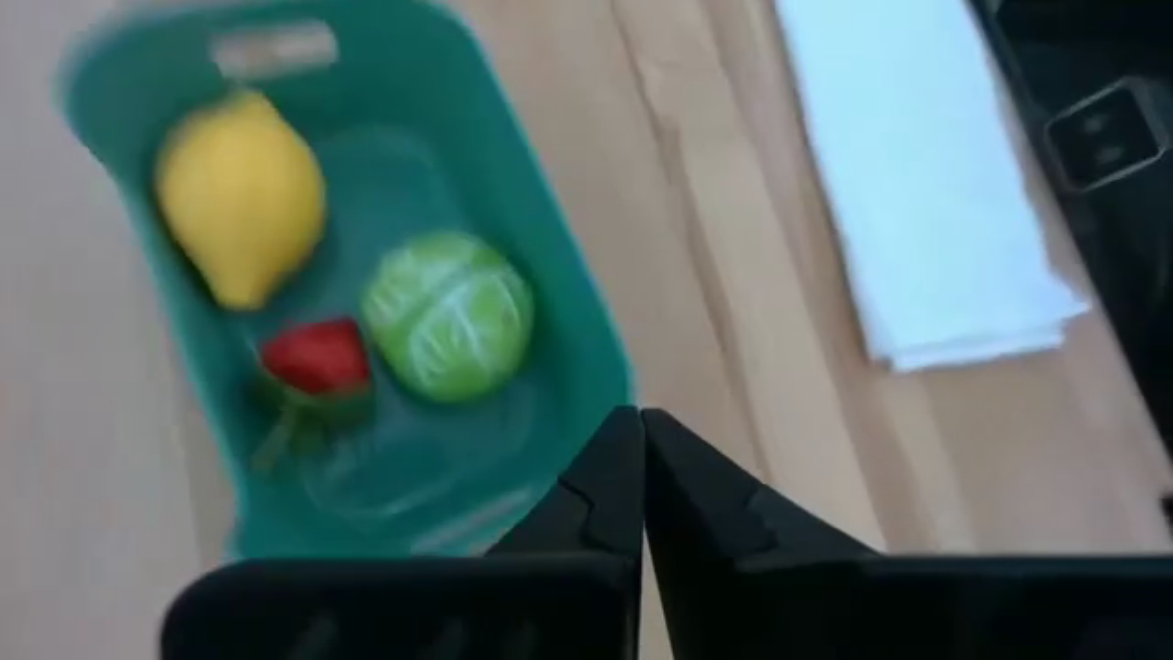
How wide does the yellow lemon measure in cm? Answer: 4.5 centimetres
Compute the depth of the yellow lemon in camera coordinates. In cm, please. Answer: 16.2 centimetres
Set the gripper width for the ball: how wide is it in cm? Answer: 4.6 centimetres
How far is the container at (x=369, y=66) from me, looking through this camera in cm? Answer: 18.8 centimetres
